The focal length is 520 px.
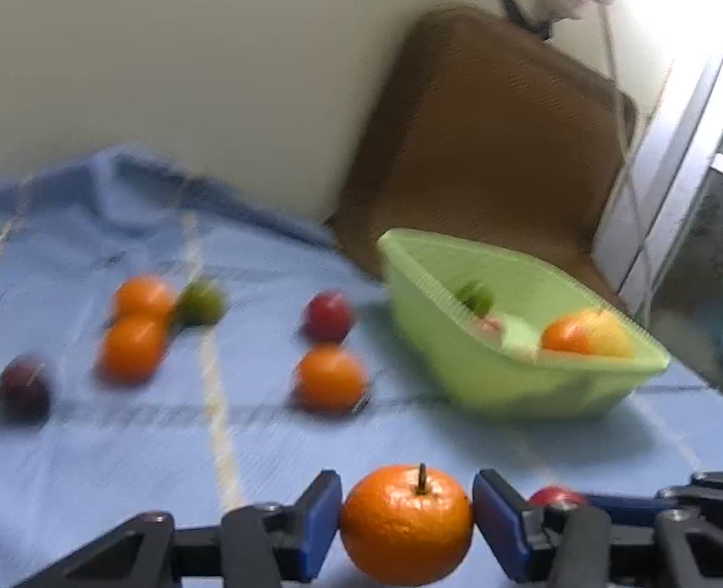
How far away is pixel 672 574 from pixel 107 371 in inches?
9.07

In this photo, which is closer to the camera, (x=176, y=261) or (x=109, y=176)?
(x=176, y=261)

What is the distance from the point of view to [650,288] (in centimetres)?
65.0

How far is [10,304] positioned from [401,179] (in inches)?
14.61

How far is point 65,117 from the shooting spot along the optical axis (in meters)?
0.36

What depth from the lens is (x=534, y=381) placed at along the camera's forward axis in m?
0.25

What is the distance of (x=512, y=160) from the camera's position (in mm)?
536

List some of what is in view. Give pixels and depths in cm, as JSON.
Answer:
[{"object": "green basket", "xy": [547, 386], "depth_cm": 25.7}, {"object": "orange mandarin", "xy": [405, 525], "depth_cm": 12.0}, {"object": "blue cloth", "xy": [57, 475], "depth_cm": 15.8}]

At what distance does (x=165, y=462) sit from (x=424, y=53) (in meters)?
0.41

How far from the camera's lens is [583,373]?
254 millimetres

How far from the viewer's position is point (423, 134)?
0.48 m

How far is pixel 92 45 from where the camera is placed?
345 millimetres

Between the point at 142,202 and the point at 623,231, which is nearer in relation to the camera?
the point at 142,202

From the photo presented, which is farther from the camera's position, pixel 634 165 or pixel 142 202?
pixel 634 165

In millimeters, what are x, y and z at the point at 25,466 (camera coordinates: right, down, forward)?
(-129, 59, 156)

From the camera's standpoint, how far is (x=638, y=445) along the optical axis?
0.29 meters

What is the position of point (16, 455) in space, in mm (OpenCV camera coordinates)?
(-135, 56, 158)

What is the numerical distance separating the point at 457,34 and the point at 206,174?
26.3cm
